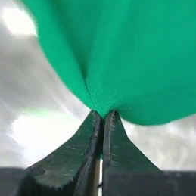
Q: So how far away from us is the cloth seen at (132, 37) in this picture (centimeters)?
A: 35.9
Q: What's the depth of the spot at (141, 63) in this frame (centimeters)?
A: 35.4
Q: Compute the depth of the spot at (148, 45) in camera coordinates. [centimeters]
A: 35.5
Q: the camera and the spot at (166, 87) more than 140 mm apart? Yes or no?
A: yes
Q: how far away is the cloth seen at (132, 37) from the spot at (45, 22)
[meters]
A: 0.116
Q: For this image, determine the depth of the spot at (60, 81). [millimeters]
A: 395
